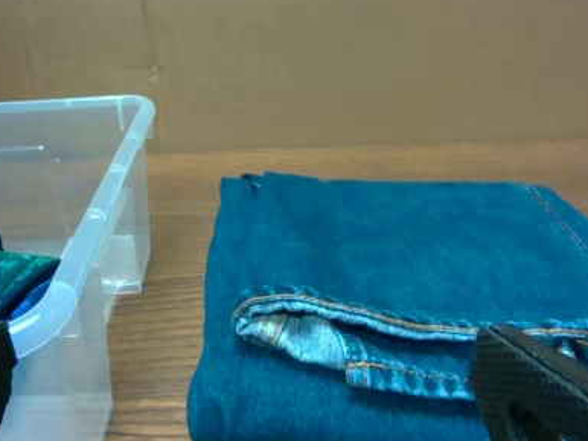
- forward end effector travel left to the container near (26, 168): 31.6 centimeters.
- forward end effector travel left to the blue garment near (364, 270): 20.2 centimeters.
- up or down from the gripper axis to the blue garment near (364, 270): Down.
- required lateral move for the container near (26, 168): Left.
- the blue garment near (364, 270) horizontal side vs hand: Right.
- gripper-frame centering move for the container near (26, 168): 18.8 centimeters to the left; 10.8 centimeters down.
